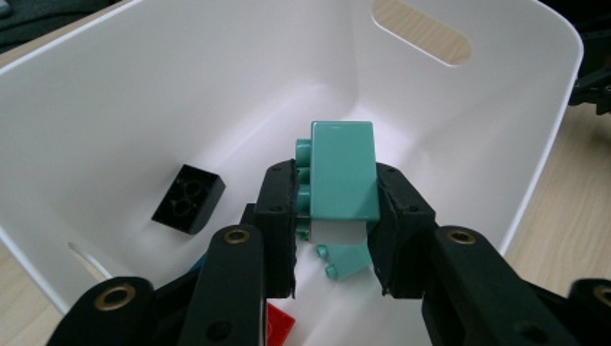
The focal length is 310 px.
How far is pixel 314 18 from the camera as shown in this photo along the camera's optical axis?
0.257 meters

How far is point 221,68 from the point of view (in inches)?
8.65

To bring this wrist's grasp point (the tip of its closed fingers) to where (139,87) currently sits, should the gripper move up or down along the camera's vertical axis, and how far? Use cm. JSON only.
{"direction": "up", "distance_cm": 5.5}

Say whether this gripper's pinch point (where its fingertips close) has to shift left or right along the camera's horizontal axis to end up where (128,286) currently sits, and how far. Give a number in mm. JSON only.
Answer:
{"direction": "left", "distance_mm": 43}

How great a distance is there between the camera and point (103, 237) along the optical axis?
0.208m

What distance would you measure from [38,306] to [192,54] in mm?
198

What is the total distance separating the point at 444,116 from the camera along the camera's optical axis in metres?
0.265

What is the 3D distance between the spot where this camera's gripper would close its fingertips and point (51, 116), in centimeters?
13.2

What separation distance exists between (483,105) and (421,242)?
20.0cm

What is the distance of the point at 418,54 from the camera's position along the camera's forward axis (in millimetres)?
247

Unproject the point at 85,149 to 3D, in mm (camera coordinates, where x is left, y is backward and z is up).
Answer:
(117, -166, 13)

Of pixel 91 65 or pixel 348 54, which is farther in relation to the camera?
pixel 348 54

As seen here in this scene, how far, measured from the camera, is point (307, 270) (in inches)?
9.29

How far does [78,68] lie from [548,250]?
14.14 inches

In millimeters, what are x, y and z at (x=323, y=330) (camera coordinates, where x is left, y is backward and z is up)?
(-13, -217, -110)

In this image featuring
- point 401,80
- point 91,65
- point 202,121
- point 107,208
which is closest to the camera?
point 91,65

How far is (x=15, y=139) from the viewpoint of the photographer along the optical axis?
0.129m

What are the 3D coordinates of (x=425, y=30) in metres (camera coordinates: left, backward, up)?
(-0.156, -0.403, 0.184)

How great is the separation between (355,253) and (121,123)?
166 millimetres

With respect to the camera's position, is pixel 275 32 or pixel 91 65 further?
pixel 275 32

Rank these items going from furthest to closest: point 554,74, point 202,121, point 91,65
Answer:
point 202,121
point 554,74
point 91,65

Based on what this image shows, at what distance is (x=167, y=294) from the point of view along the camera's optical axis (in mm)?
64

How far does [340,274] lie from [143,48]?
184 millimetres

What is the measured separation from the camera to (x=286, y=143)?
0.286 meters

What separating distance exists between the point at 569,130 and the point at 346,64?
265 millimetres

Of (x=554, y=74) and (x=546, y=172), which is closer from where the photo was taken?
(x=554, y=74)

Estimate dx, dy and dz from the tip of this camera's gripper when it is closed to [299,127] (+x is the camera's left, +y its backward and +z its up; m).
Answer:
(0.015, -0.182, 0.050)
